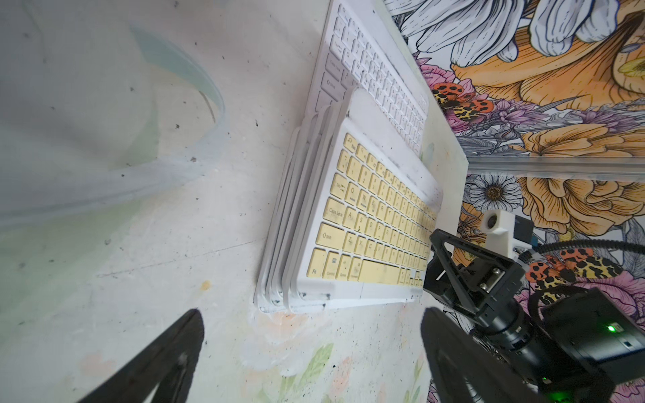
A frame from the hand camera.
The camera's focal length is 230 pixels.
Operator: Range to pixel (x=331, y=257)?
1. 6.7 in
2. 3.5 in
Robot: 1
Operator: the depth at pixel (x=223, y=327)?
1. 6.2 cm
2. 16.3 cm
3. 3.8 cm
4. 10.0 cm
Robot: 2
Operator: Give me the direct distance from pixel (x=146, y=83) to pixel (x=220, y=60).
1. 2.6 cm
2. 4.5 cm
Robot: 2
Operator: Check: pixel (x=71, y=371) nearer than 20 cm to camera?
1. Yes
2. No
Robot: 1
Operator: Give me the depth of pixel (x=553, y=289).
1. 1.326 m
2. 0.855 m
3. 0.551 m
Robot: 3
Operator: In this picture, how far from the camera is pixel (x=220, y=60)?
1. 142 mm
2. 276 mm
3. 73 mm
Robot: 1
